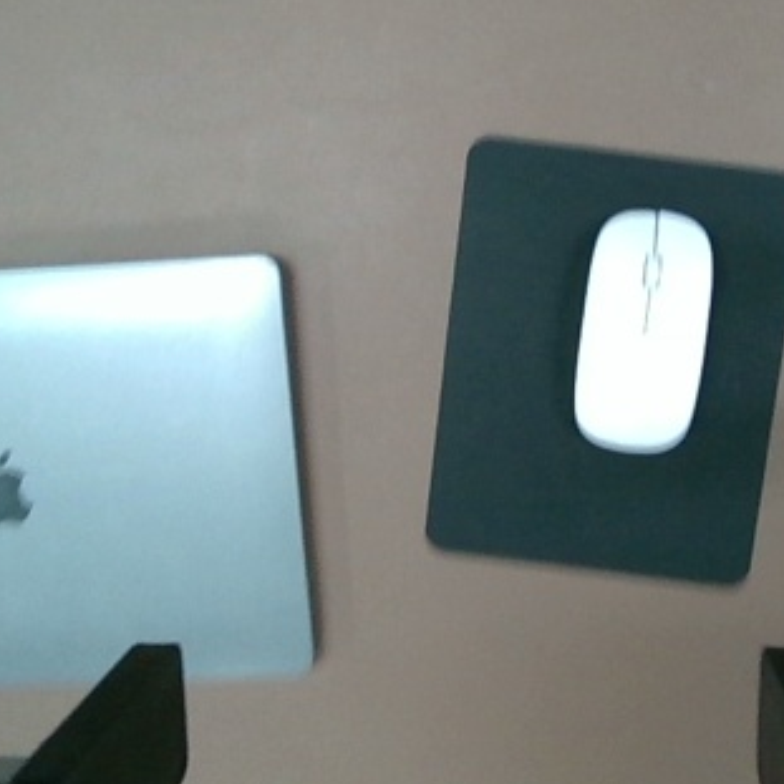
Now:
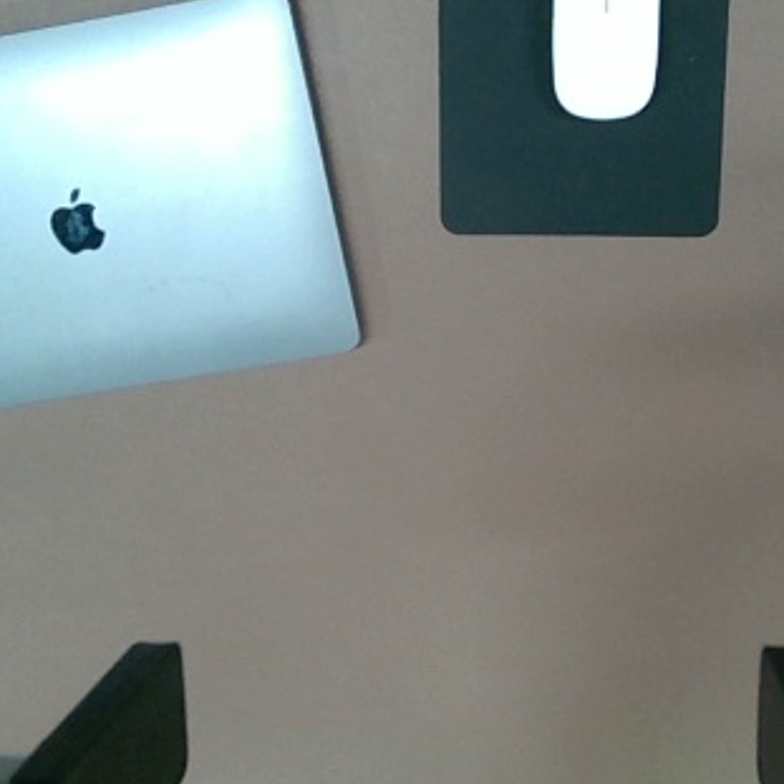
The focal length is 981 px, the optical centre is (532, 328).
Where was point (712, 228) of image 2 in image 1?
[741, 577]
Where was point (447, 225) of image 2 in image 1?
[432, 541]
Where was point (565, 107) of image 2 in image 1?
[585, 431]
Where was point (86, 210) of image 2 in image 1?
[14, 478]
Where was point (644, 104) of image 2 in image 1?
[677, 438]
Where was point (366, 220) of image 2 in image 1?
[338, 525]
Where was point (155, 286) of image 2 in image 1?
[81, 573]
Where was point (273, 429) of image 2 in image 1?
[197, 751]
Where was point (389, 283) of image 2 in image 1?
[356, 600]
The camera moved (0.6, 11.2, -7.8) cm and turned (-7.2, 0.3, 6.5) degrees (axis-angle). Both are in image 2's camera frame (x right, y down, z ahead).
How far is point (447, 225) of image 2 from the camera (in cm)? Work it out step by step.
Same point in image 1: (432, 541)
Lens distortion: small
Without the rotation = (432, 541) rotated by (7.2, -0.3, -6.5) degrees = (446, 425)
Disparity in y = 425 − 225 = 200 px
Pixels from centre = 425 − 328 = 97 px
Depth = (focal length × move down − pixels from centre × move ahead) ÷ disparity = (981 × 11.2 − 97 × (-7.8)) ÷ 200 = (10987.2 − (-756.6)) ÷ 200 = 11743.8 ÷ 200 = 58.7 cm
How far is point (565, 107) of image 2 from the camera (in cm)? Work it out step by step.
Same point in image 1: (585, 431)
Lens distortion: small
Without the rotation = (585, 431) rotated by (7.2, -0.3, -6.5) degrees = (584, 301)
Disparity in y = 301 − 107 = 194 px
Pixels from centre = 301 − 328 = -27 px
Depth = (focal length × move down − pixels from centre × move ahead) ÷ disparity = (981 × 11.2 − (-27) × (-7.8)) ÷ 194 = (10987.2 − 210.6) ÷ 194 = 10776.6 ÷ 194 = 55.5 cm
